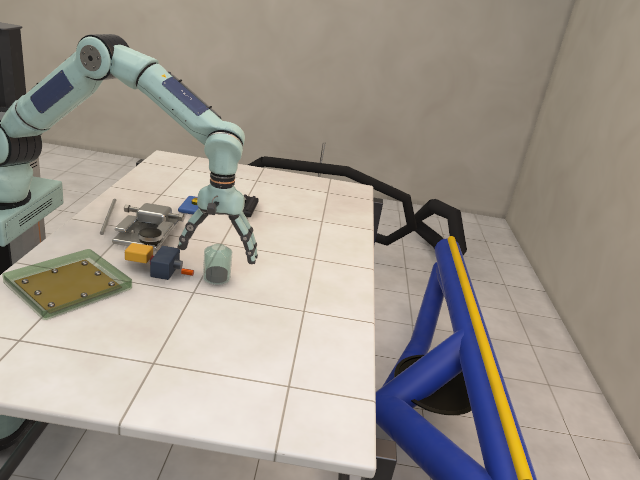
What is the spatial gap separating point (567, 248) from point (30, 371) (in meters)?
2.822

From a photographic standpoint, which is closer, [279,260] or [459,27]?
[279,260]

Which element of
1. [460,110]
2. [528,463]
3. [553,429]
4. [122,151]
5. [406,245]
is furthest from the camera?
[122,151]

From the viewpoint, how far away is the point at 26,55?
4.028m

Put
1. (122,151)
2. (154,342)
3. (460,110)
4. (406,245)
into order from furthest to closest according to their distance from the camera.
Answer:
(122,151) → (460,110) → (406,245) → (154,342)

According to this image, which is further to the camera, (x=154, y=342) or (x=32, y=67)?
(x=32, y=67)

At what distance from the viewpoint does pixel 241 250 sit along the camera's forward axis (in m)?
1.599

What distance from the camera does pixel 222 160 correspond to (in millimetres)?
1260

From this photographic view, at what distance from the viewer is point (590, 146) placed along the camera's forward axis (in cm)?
300.2

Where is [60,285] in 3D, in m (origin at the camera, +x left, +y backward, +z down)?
(0.618, -1.301, 0.108)

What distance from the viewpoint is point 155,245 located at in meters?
1.521

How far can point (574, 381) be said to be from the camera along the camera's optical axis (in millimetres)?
2519

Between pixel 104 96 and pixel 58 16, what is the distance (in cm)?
60.7

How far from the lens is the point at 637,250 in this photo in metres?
2.382

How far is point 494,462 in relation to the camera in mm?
1412

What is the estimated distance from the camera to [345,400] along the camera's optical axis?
3.602 feet

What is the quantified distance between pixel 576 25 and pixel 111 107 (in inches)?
130.13

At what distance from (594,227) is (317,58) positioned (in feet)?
7.075

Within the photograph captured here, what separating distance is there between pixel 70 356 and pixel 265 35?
3201 mm

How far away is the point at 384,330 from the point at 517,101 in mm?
2162

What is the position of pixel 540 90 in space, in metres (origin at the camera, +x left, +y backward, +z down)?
(-1.547, -3.831, -1.049)

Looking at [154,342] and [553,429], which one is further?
[553,429]

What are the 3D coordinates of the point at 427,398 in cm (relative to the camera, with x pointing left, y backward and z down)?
(-37.0, -188.0, 54.6)
